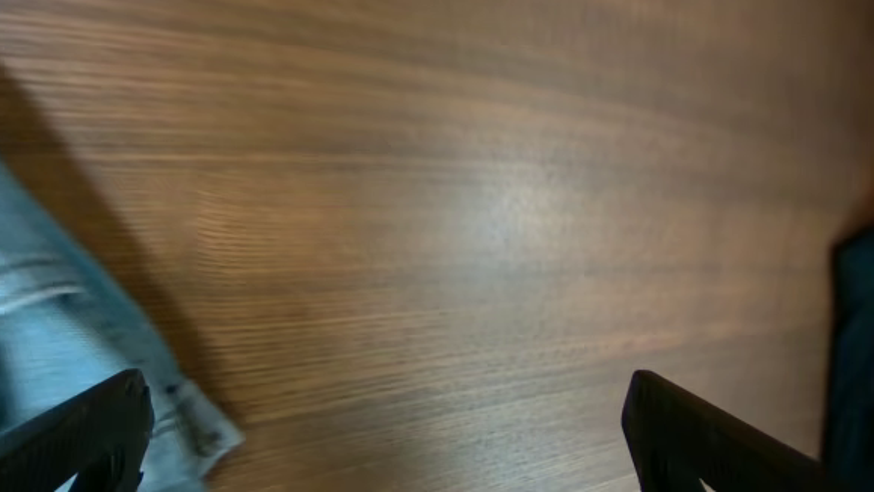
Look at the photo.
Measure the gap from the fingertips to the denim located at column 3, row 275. Around 5.4 in, I'd say.
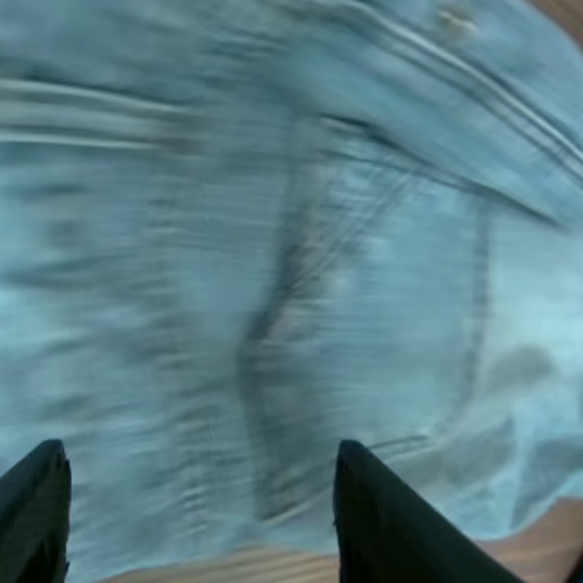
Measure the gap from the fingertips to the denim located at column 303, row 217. Around 4.6 in, I'd say.
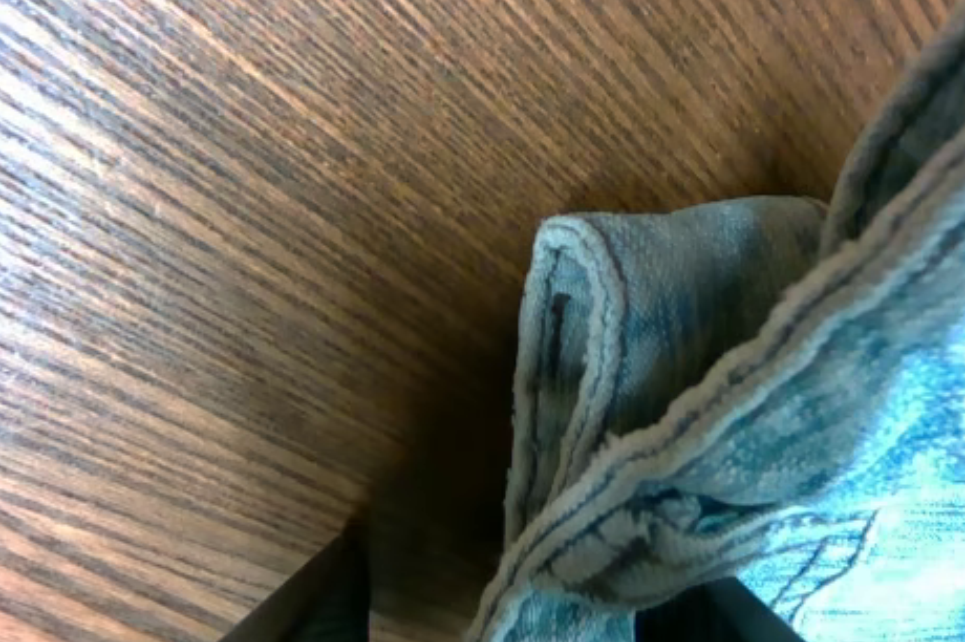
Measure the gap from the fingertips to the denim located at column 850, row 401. Around 2.0 in, I'd say.
